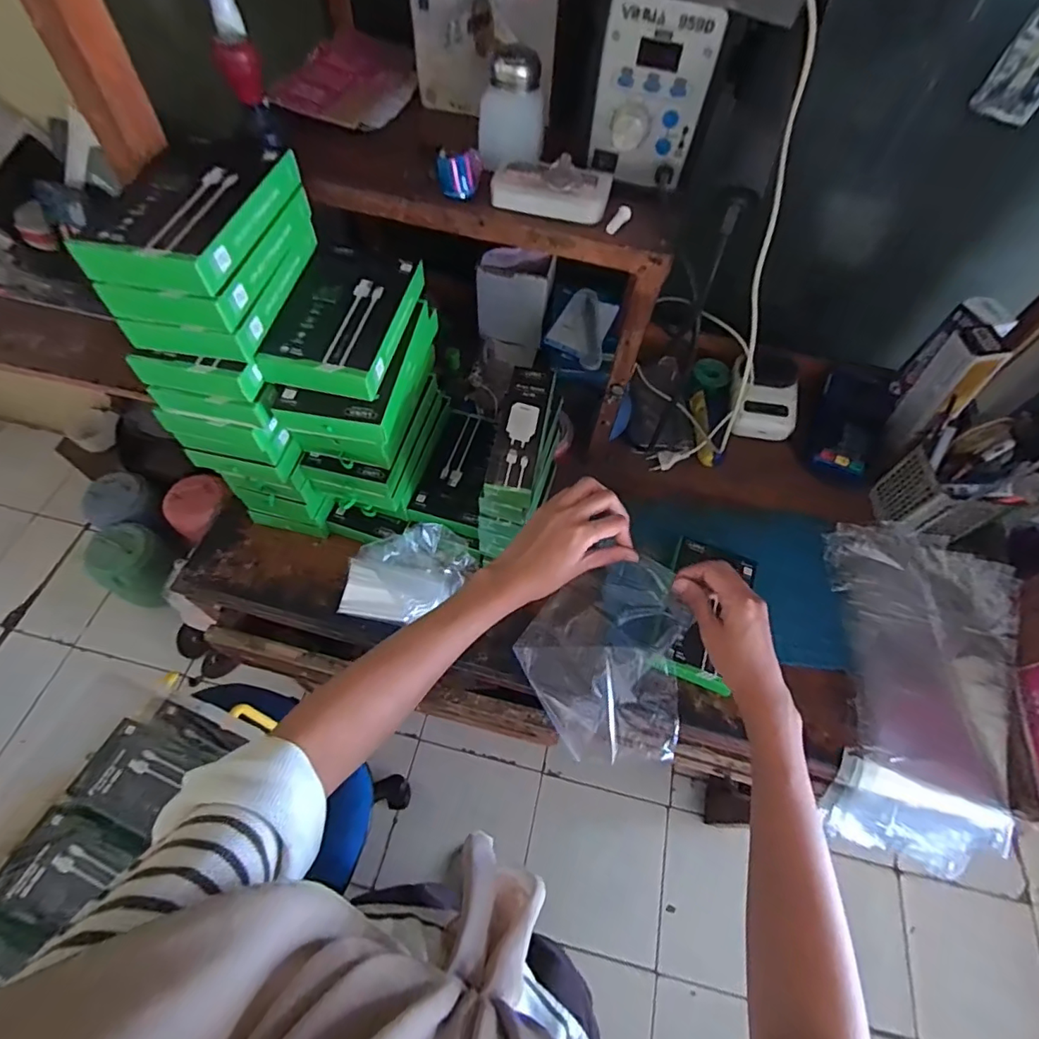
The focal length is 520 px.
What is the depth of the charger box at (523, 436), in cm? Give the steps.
Endpoints: (540, 371), (507, 520)
Real size ≈ 15.4 cm
Apparent size = √((540 - 507)² + (520 - 371)²) = 153 px
Distance = focal length × real size / apparent size = 520 × 15.4 / 153 = 52.3 cm
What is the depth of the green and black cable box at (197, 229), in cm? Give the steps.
Endpoints: (143, 289), (291, 149)
Real size ≈ 15.0 cm
Apparent size = √((291 - 143)² + (289 - 149)²) = 204 px
Distance = focal length × real size / apparent size = 520 × 15.0 / 204 = 38.2 cm
